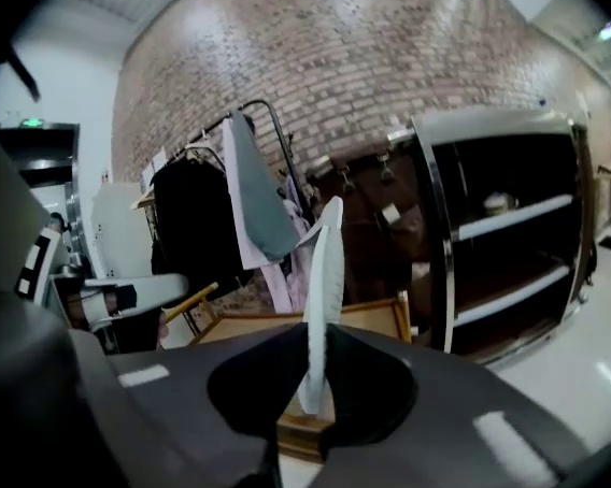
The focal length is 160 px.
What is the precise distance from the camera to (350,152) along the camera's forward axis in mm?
353

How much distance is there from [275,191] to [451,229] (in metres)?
0.488

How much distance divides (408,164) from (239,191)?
0.466 meters

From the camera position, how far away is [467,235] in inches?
12.54

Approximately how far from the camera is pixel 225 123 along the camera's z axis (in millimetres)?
439

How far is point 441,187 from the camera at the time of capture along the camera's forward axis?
0.978 feet

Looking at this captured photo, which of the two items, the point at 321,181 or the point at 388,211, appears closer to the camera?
the point at 388,211

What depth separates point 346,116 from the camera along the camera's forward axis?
687 millimetres

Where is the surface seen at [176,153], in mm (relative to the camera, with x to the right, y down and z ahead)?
(-737, -507, 725)

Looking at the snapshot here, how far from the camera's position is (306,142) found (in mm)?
777

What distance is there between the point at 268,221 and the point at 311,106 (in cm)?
74.1

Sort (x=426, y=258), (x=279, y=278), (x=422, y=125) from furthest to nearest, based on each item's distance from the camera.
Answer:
1. (x=279, y=278)
2. (x=426, y=258)
3. (x=422, y=125)

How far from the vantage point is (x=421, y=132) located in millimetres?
281

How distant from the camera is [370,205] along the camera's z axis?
39.8 centimetres

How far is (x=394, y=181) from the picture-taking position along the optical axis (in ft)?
1.185

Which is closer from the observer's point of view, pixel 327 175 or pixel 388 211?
pixel 388 211

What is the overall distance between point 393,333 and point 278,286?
45.4 centimetres

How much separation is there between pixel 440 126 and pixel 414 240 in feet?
0.958

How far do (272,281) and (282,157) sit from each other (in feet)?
2.147

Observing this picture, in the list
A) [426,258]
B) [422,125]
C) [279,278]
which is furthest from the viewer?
[279,278]

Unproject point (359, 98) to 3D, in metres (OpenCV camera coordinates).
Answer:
(0.268, -0.759, 0.642)

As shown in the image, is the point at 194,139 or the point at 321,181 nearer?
the point at 321,181

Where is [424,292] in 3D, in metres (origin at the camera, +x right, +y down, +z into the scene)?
(0.336, 0.142, 0.385)
